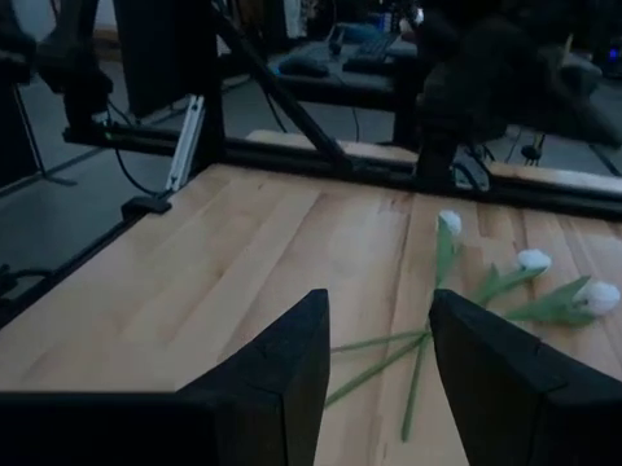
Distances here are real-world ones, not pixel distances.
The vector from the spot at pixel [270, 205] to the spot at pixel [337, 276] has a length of 17.8 cm.
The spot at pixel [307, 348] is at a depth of 7.4 cm.
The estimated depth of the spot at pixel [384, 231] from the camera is 53.6 cm.
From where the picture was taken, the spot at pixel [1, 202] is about 220.0 cm away.
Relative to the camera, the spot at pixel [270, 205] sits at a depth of 58.7 cm.
